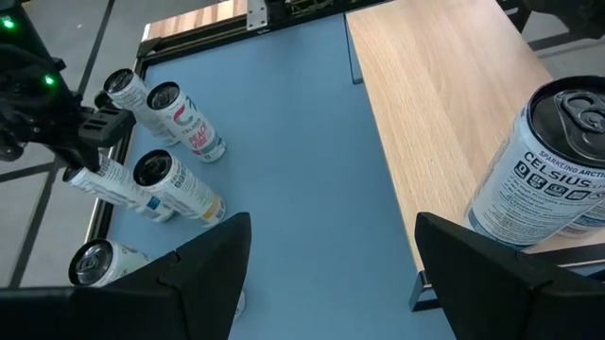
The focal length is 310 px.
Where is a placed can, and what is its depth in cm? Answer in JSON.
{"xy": [108, 183], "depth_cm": 40.8}
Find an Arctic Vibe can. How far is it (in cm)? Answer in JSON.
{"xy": [543, 185], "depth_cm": 16.6}
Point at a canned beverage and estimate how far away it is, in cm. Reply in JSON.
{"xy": [104, 261], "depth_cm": 36.1}
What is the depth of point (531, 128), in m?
0.157
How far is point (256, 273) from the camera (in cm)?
48.9
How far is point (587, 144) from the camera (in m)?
0.146
